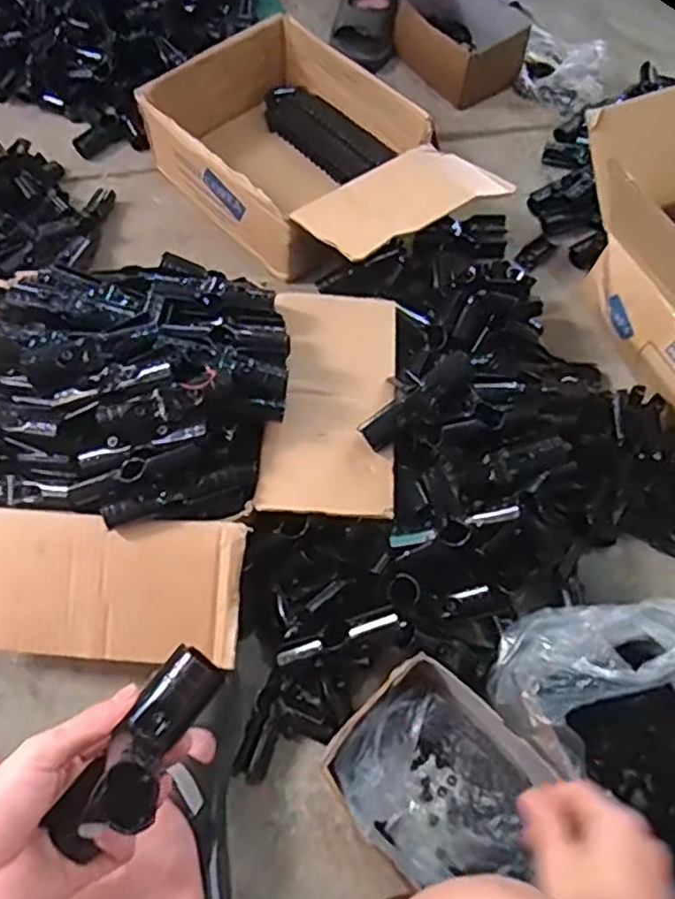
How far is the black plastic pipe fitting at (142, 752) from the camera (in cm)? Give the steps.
Edges: (216, 667), (67, 859)
Real size ≈ 13.8 cm
Size in the image = √((216 - 67)² + (859 - 667)²) = 243 px
Focal length ≈ 710 px
Depth = focal length × real size / size in the image = 710 × 13.8 / 243 = 40.3 cm
